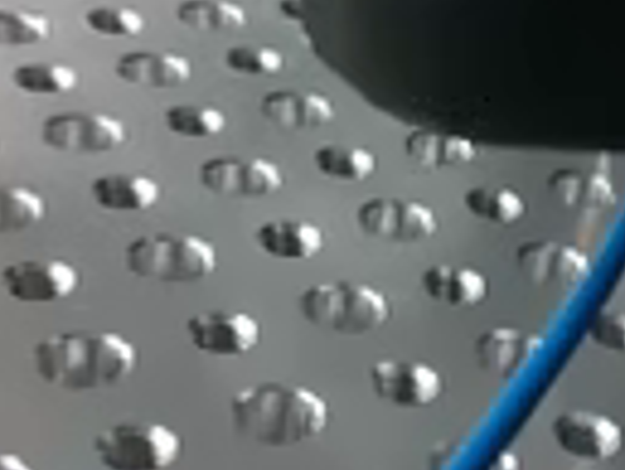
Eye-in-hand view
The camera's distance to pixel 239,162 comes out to 189 mm.
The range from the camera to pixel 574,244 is 181 mm.
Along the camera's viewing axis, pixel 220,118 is 197 mm out.
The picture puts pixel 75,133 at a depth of 193 mm.
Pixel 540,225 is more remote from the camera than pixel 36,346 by 30 mm.
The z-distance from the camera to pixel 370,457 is 144 mm.
